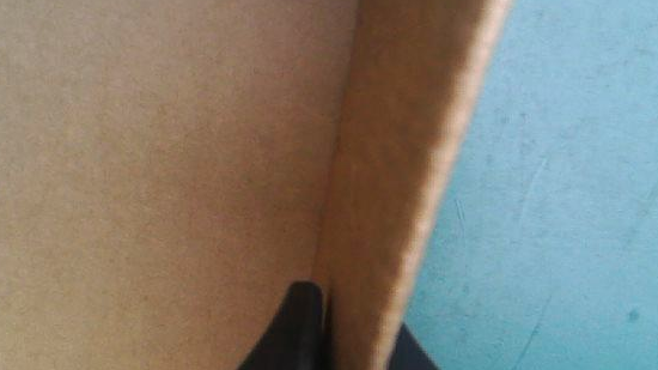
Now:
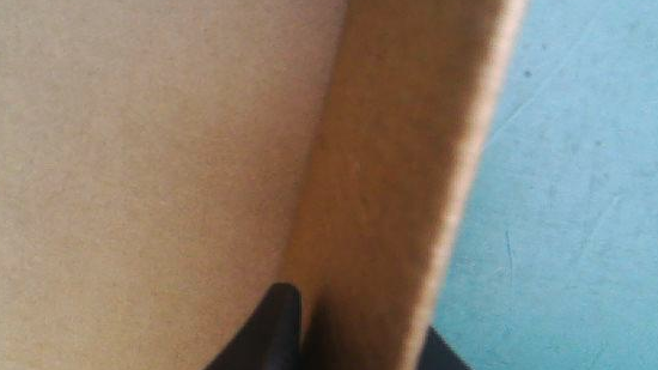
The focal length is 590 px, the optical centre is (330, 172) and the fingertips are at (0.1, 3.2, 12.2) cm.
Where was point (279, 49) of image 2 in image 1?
[261, 49]
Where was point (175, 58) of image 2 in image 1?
[150, 62]
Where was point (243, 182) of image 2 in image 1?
[227, 183]
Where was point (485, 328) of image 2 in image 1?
[446, 286]
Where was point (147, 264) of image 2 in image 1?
[135, 270]
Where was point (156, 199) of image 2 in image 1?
[139, 206]
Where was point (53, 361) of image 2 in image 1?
[48, 368]
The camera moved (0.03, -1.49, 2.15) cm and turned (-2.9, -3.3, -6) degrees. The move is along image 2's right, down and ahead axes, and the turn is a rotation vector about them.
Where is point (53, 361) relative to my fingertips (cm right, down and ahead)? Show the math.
Same point in image 1: (48, 368)
Lens distortion: small
Corrected for the turn = (48, 368) rotated by (2.9, 3.3, 6) degrees = (76, 303)
Shift in y = 303 - 361 = -58 px
Pixels from centre = 303 - 172 = 131 px
Depth = (focal length * move down - pixels from centre * move ahead) / shift = (590 * (-1.49) - 131 * 2.15) / (-58) = (-879.1 - 281.65) / (-58) = -1160.75 / (-58) = 20.0 cm
Right of the camera = (x - centre x) * depth / focal length = (53 - 330) * 20.0 / 590 = -9.4 cm
Down from the camera = (y - centre y) * depth / focal length = (361 - 172) * 20.0 / 590 = 6.4 cm
Offset = (right, down, depth) - fingertips = (-9.4, 6.4, 20.0) - (0.1, 3.2, 12.2) = (-9.5, 3.2, 7.8) cm
Between the fingers? no
